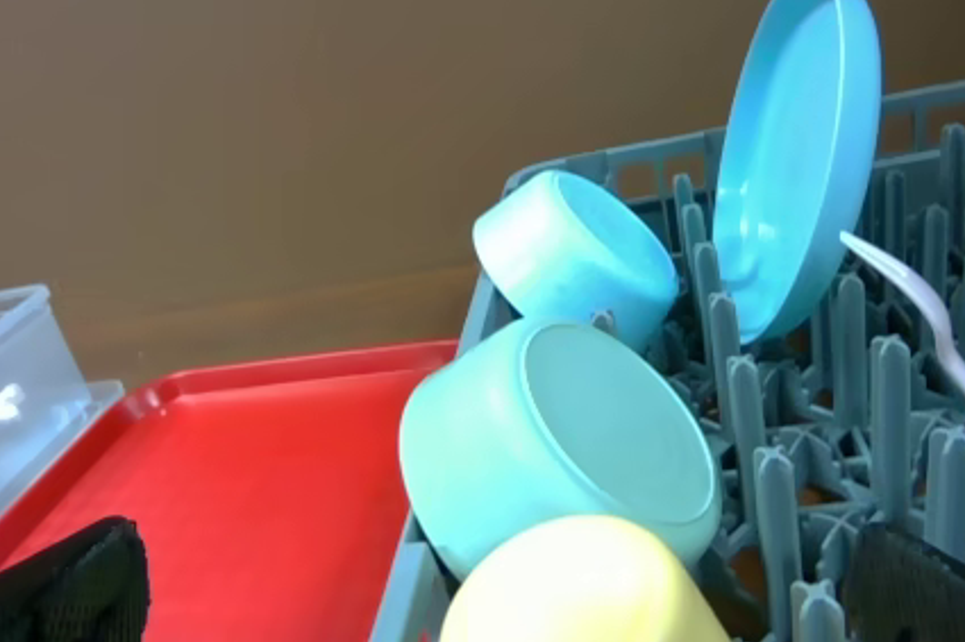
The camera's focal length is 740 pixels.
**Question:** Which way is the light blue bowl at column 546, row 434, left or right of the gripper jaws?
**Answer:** Right, as far as I can tell.

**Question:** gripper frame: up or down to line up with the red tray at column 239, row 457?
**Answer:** In the end effector's frame, pointing straight at the red tray at column 239, row 457 requires the gripper to move down.

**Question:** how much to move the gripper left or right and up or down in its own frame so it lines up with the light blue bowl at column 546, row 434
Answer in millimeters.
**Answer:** The gripper should go 14 mm to the right and 61 mm down.

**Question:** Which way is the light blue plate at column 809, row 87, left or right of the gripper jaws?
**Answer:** Right, as far as I can tell.

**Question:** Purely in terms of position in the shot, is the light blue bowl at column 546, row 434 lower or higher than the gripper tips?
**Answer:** The light blue bowl at column 546, row 434 is higher in the shot.

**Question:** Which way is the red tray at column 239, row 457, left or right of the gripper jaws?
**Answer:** Left, as far as I can tell.

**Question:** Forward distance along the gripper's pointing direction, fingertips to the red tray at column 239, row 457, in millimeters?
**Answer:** 301 mm more.

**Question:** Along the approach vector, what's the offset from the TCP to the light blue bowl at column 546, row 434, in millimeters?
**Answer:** Around 111 mm to go.

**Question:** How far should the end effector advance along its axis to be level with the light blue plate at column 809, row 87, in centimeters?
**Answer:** That'd be 31.9 cm.

